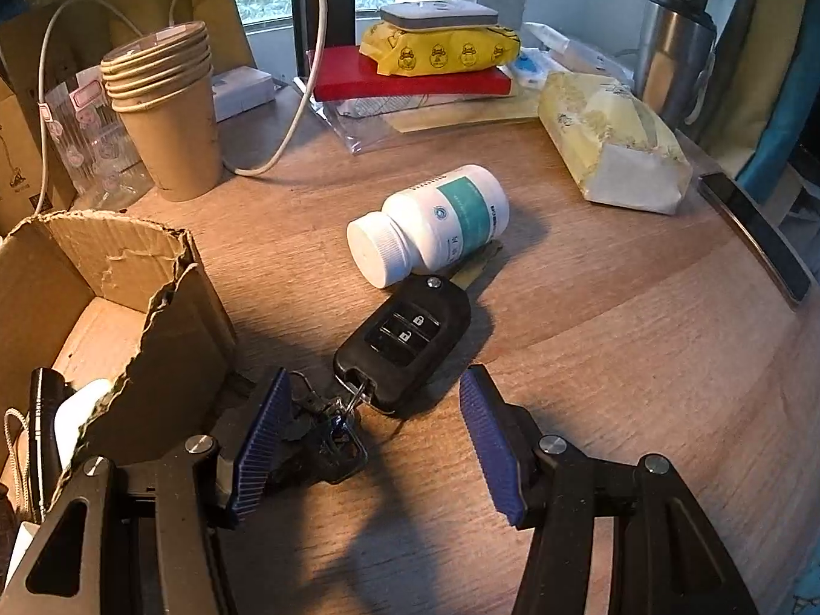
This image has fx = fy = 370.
Prompt: Horizontally in the image, is the wipes pack on the left or the right of the white pill bottle?
a: left
b: right
Response: b: right

Prompt: On the screen, to get to the box at [181, 337], which vertical direction does the white pill bottle need to take?
a: up
b: down
Response: b: down

Prompt: What camera-frame translation would place the box at [181, 337] exactly where the wipes pack at [611, 144] is (left/right, up/down, forward/back)?
a: 8.4 inches left, 4.0 inches down and 3.3 inches forward
b: 8.4 inches right, 4.0 inches up and 3.3 inches forward
c: 8.4 inches right, 4.0 inches down and 3.3 inches forward
d: 8.4 inches left, 4.0 inches up and 3.3 inches forward
Response: b: 8.4 inches right, 4.0 inches up and 3.3 inches forward

Prompt: Where is the white pill bottle vertically in the frame compared to the black car key fob, up or down?
a: up
b: down
Response: a: up

Prompt: The black car key fob: which way does the box at [181, 337] have to move to get there, right or left?
a: left
b: right
Response: b: right

Prompt: Compared with the white pill bottle, is the box at [181, 337] closer to the camera or farther from it?
a: farther
b: closer
Response: b: closer

